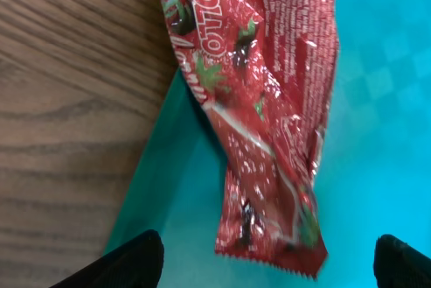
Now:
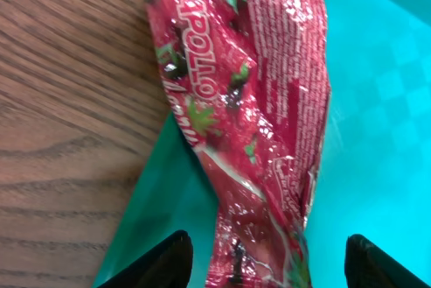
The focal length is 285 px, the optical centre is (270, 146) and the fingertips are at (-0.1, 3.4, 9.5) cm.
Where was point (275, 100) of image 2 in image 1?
[283, 57]
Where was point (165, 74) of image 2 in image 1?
[172, 29]
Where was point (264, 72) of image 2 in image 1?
[271, 27]
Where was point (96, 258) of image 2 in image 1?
[109, 221]
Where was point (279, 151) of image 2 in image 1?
[286, 111]
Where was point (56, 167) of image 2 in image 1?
[64, 130]
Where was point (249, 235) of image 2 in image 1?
[258, 192]
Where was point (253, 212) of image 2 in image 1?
[262, 169]
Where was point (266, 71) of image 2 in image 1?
[273, 26]
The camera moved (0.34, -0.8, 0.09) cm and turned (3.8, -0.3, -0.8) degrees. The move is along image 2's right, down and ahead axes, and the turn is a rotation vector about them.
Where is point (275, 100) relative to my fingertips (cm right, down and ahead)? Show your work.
In image 1: (283, 57)
Lens distortion: small
Without the rotation = (283, 57) rotated by (-3.8, 0.3, 0.8) degrees = (285, 78)
Disparity in y = 78 - 100 = -22 px
Pixels from centre = 78 - 146 = -68 px
Depth = (focal length × move down - pixels from centre × move ahead) / disparity = (285 × (-0.8) - (-68) × 0.09) / (-22) = (-228 - (-6.12)) / (-22) = -221.88 / (-22) = 10.1 cm
Right of the camera = (x - centre x) × depth / focal length = (275 - 270) × 10.1 / 285 = 0.2 cm
Down from the camera = (y - centre y) × depth / focal length = (100 - 146) × 10.1 / 285 = -1.6 cm
Offset = (right, down, depth) - fingertips = (0.2, -1.6, 10.1) - (-0.1, 3.4, 9.5) = (0.3, -5.0, 0.6) cm
Would closing now pinch that exact spot? no
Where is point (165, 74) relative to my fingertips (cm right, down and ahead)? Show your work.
In image 1: (172, 29)
Lens distortion: small
Without the rotation = (172, 29) rotated by (-3.8, 0.3, 0.8) degrees = (178, 49)
Disparity in y = 49 - 74 = -25 px
Pixels from centre = 49 - 146 = -97 px
Depth = (focal length × move down - pixels from centre × move ahead) / disparity = (285 × (-0.8) - (-97) × 0.09) / (-25) = (-228 - (-8.73)) / (-25) = -219.27 / (-25) = 8.8 cm
Right of the camera = (x - centre x) × depth / focal length = (165 - 270) × 8.8 / 285 = -3.2 cm
Down from the camera = (y - centre y) × depth / focal length = (74 - 146) × 8.8 / 285 = -2.2 cm
Offset = (right, down, depth) - fingertips = (-3.2, -2.2, 8.8) - (-0.1, 3.4, 9.5) = (-3.1, -5.6, -0.7) cm
Would closing now pinch that exact spot? no
